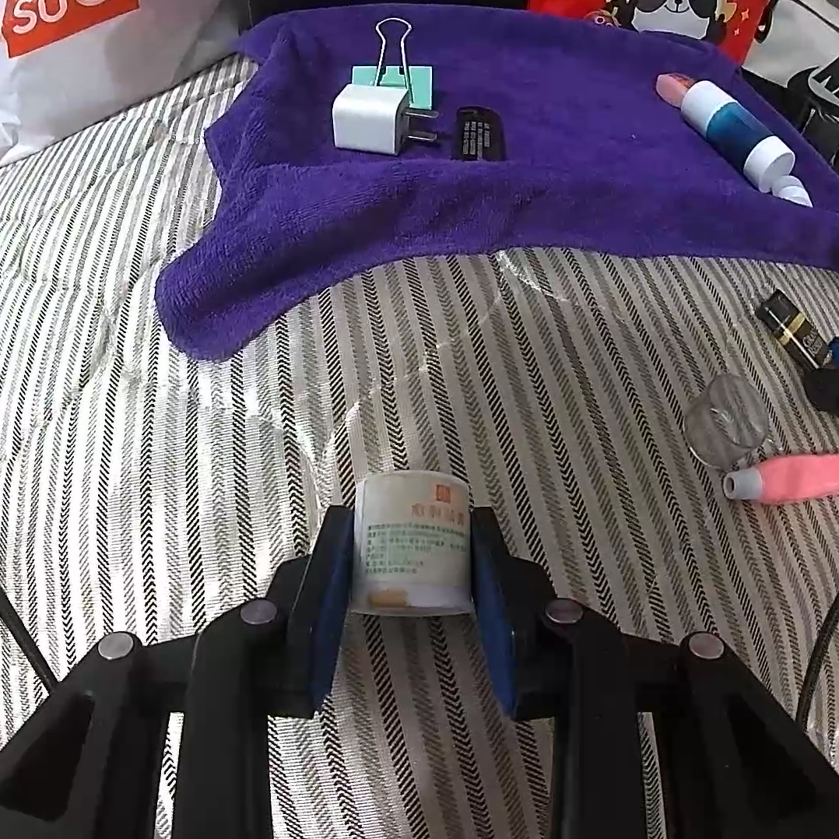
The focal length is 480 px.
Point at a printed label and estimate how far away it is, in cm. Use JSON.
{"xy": [412, 545], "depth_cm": 9.9}
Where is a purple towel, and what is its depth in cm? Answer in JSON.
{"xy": [541, 170], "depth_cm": 14.4}
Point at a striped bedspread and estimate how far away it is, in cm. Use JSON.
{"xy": [105, 444], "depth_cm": 13.4}
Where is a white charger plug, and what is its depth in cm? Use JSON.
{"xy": [366, 119], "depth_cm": 17.5}
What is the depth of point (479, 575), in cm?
9.7
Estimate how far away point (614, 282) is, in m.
0.169
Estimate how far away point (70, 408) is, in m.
0.140
